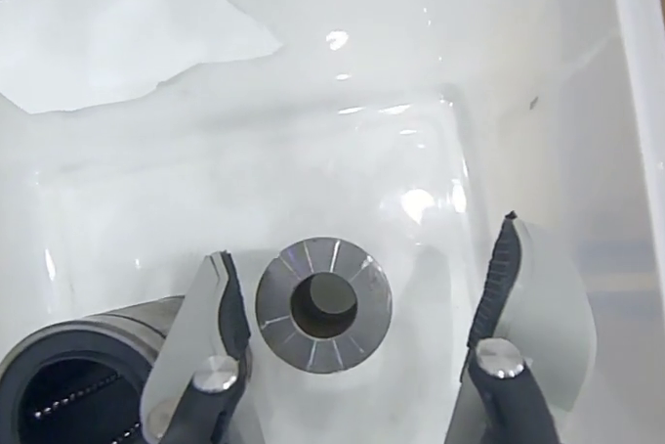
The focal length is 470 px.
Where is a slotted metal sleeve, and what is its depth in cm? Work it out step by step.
Pixel: (323, 317)
Endpoints: (323, 238), (323, 373)
Span in pixels = 373 − 238 = 135 px
Actual span ≈ 3.8 cm
Distance = focal length × actual span / span in pixels = 470 × 3.8 / 135 = 13.2 cm
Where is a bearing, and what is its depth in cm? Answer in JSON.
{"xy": [58, 414], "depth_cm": 12.6}
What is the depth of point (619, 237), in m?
0.098
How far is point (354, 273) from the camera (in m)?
0.131
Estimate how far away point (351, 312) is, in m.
0.133
